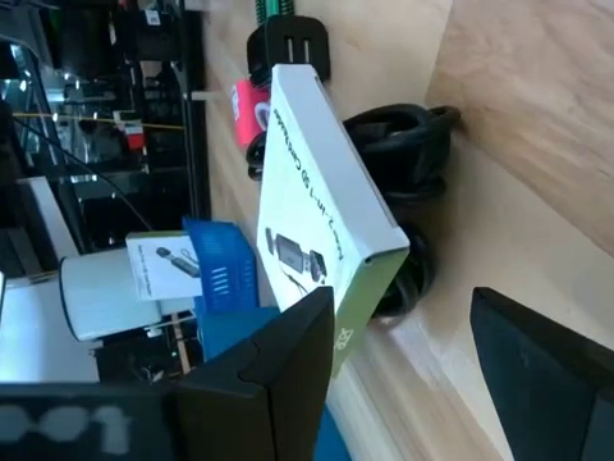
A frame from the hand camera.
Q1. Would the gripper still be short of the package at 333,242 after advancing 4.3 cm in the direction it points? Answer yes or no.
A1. no

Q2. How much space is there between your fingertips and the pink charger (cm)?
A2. 18.6

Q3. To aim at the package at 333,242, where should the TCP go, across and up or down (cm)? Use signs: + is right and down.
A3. [-2.1, -1.1]

